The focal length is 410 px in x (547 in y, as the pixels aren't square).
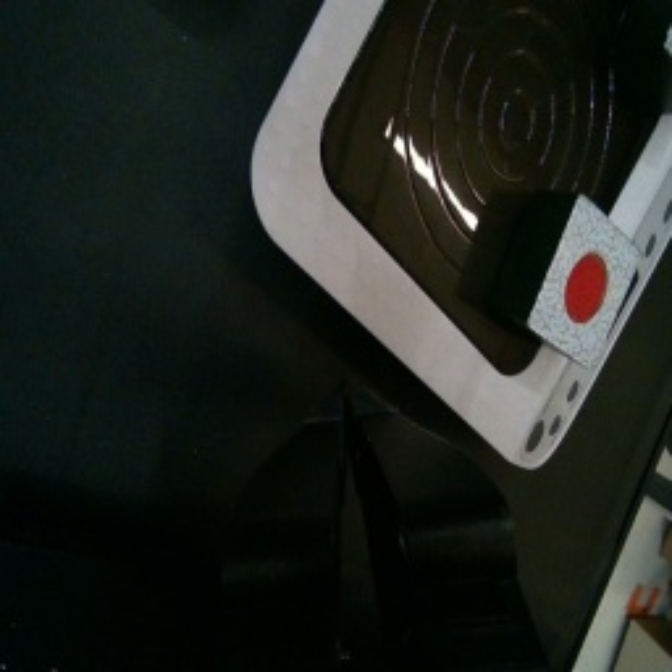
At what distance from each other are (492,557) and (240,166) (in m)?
0.12

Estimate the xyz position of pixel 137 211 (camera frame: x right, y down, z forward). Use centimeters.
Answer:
(-6.7, -3.2, 13.7)

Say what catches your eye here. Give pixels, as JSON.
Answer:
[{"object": "stove", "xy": [484, 198]}]

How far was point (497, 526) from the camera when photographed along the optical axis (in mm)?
72

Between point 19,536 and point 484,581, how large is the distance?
141 millimetres

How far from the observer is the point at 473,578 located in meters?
0.07

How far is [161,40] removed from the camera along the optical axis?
0.13 meters

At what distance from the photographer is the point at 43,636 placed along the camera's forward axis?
140 mm

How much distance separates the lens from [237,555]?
70mm

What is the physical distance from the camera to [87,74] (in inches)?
4.91

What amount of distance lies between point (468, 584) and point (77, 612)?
0.458 feet

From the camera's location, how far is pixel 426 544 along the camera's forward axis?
0.07 m

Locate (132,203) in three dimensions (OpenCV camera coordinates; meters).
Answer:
(-0.068, -0.034, 0.136)

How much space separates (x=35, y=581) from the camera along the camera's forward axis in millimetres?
135

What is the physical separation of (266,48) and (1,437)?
0.13m

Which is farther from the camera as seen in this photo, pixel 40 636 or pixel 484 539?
pixel 40 636

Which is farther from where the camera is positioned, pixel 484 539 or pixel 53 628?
pixel 53 628
